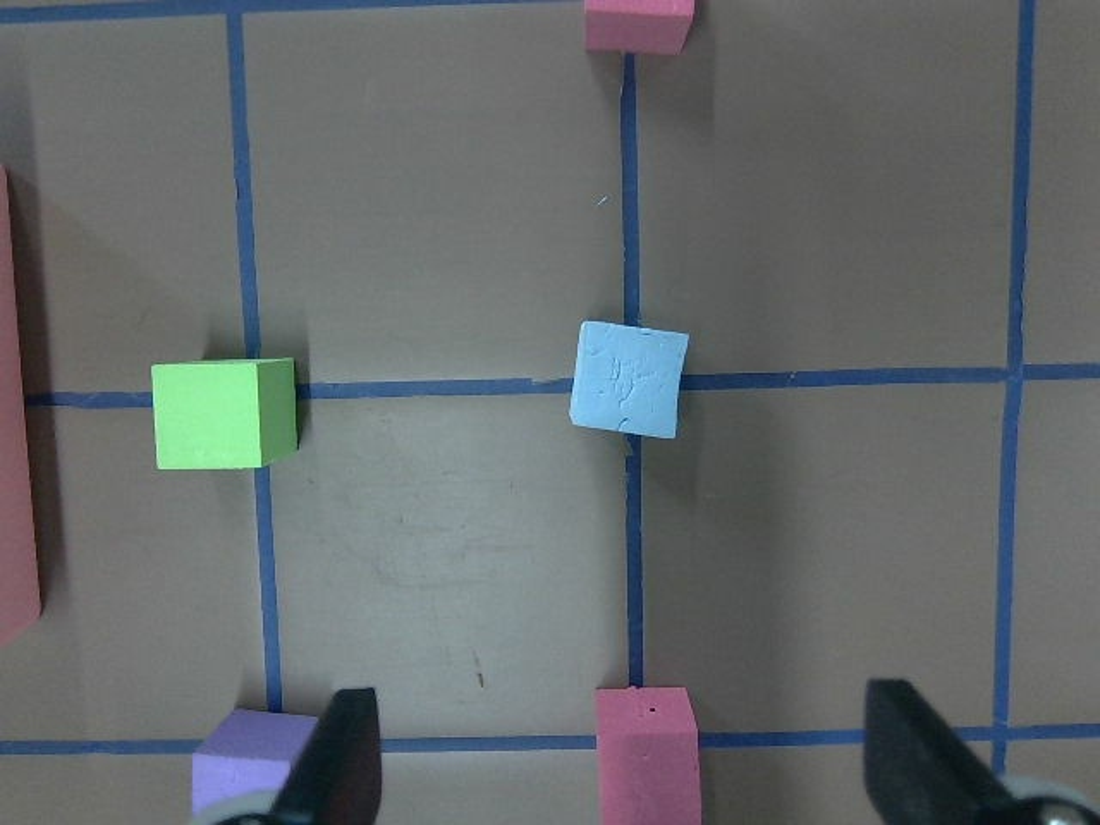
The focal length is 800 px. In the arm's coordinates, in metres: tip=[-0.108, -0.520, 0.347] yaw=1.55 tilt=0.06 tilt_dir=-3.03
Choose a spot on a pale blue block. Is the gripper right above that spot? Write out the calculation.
Pale blue block: pixel (628, 365)
Spot straight below the gripper: (583, 475)
Gap right in the image: about 0.026 m
Gap up in the image: about 0.070 m
Image right, in the arm's axes = (cos(yaw), sin(yaw)) = (cos(1.55), sin(1.55)) = (0.021, 1.000)
Image up, in the arm's axes = (-sin(yaw), cos(yaw)) = (-1.000, 0.021)
Move = gap right * image right + gap up * image up = 0.026 * (0.021, 1.000) + 0.070 * (-1.000, 0.021) = (-0.069, 0.027) m
New position = tip + move = (-0.108, -0.520) + (-0.069, 0.027) = (-0.177, -0.493) m
Length of the move = sqrt((-0.069)^2 + 0.027^2) = 0.074 m
Lined up (within 0.02 m)? 0.074 >= 0.02, so no
